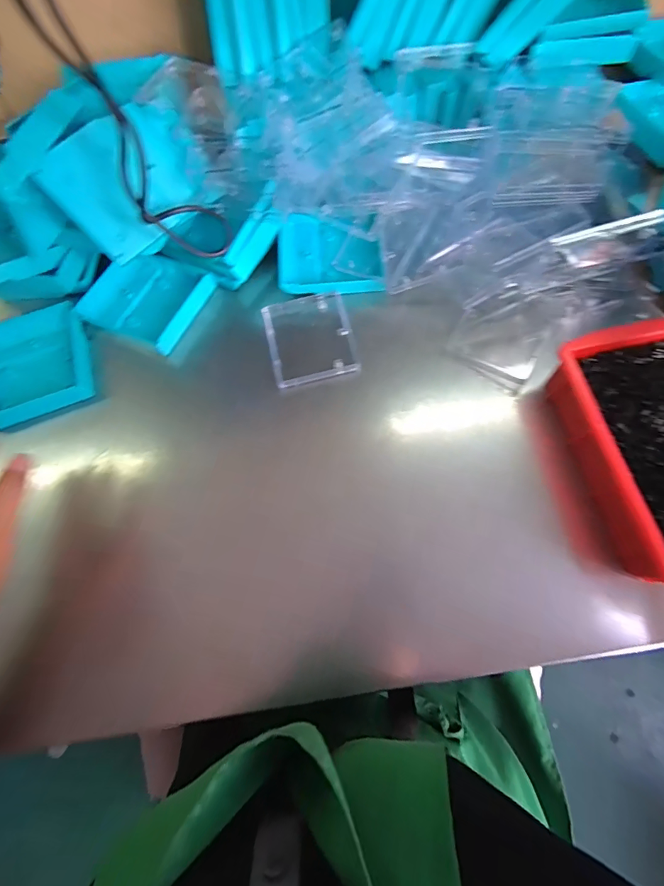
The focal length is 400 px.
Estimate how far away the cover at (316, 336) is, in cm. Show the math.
Edges: (300, 297), (320, 382)
True size ≈ 9.4 cm
Apparent size = sqrt((320 - 300)^2 + (382 - 297)^2) = 87 px
Depth = focal length * true size / apparent size = 400 * 9.4 / 87 = 43.2 cm
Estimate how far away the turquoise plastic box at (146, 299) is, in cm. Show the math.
Edges: (96, 279), (195, 319)
True size ≈ 12.0 cm
Apparent size = sqrt((195 - 96)^2 + (319 - 279)^2) = 107 px
Depth = focal length * true size / apparent size = 400 * 12.0 / 107 = 44.9 cm
